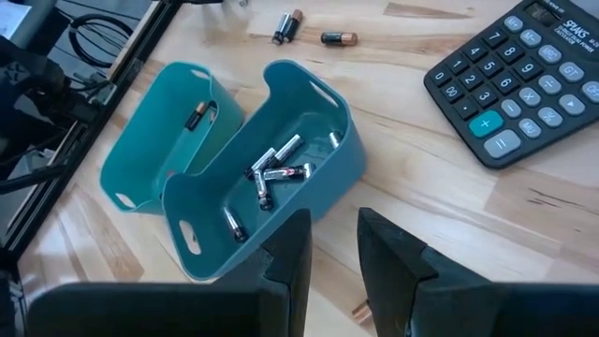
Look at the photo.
If this photo were printed on clear film and viewed from the back, would the battery at x=331, y=37 be on the left or right of the black calculator?
Options: left | right
-> right
Should a person facing the camera turn right to look at the black calculator?
Options: yes | no
-> no
If the black calculator and the battery at x=331, y=37 were lined up directly in front of the lens without changing how far each is from it, which would be at least partly hidden, the battery at x=331, y=37 or the black calculator?
Options: the battery | the black calculator
-> the battery
A helper must lay a rope straight from the camera to one object. Which requires the shortest rope, the battery at x=331, y=37 or the black calculator?
Options: the battery | the black calculator
-> the black calculator
